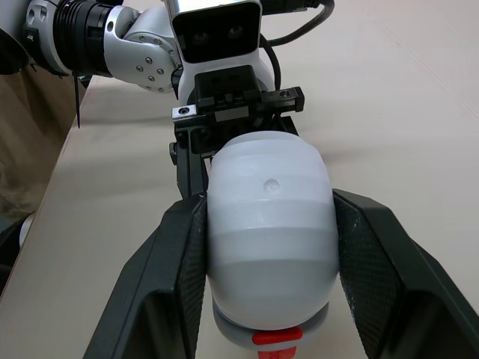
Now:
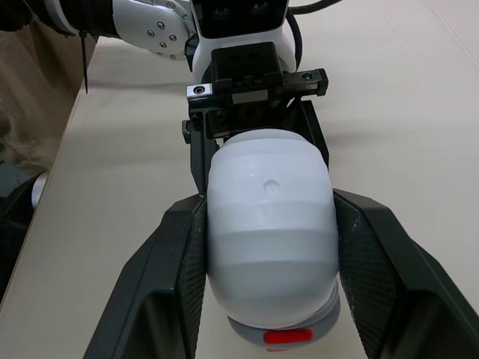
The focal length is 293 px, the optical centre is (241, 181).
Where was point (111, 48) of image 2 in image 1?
[102, 89]
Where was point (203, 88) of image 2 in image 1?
[187, 109]
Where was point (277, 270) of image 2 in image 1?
moved
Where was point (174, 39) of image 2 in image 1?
[162, 72]
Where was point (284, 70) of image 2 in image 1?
[262, 90]
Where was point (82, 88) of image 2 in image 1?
[74, 125]
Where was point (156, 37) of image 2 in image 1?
[145, 71]
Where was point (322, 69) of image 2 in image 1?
[298, 87]
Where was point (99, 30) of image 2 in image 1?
[91, 69]
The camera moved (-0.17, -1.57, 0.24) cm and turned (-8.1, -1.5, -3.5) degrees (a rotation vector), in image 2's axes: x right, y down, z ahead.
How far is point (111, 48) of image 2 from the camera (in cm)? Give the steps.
Match in image 1: (102, 89)
Lens distortion: small
With the camera's turn undone = (102, 89) rotated by (8.1, 1.5, 3.5) degrees = (111, 34)
Disparity in y = 34 - 48 = -14 px
Pixels from centre = 34 - 181 = -147 px
Depth = (focal length * move down - pixels from centre * move ahead) / disparity = (293 * (-1.57) - (-147) * 0.24) / (-14) = (-460.01 - (-35.28)) / (-14) = -424.73 / (-14) = 30.3 cm
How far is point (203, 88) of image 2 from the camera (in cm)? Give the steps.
Match in image 1: (187, 109)
Lens distortion: small
With the camera's turn undone = (187, 109) rotated by (8.1, 1.5, 3.5) degrees = (199, 60)
Disparity in y = 60 - 88 = -28 px
Pixels from centre = 60 - 181 = -121 px
Depth = (focal length * move down - pixels from centre * move ahead) / disparity = (293 * (-1.57) - (-121) * 0.24) / (-28) = (-460.01 - (-29.04)) / (-28) = -430.97 / (-28) = 15.4 cm
